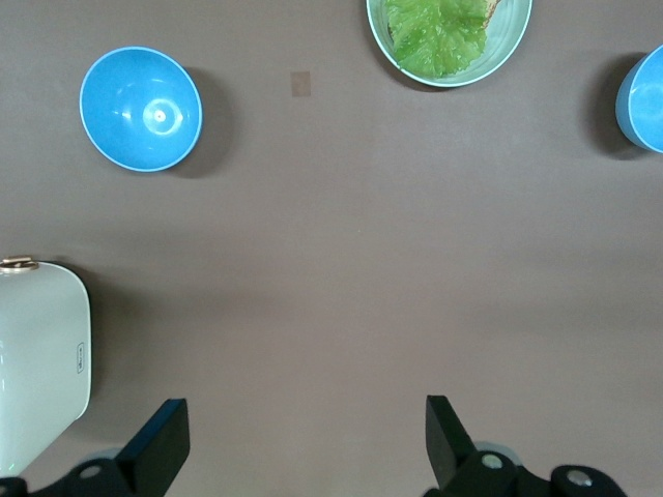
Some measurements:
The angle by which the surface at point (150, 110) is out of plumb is 84°.
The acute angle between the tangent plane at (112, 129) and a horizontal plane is 54°.
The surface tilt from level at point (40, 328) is 87°.
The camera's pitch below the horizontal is 79°.
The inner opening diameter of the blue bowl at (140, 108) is 125 mm.
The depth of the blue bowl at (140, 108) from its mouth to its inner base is 45 mm.
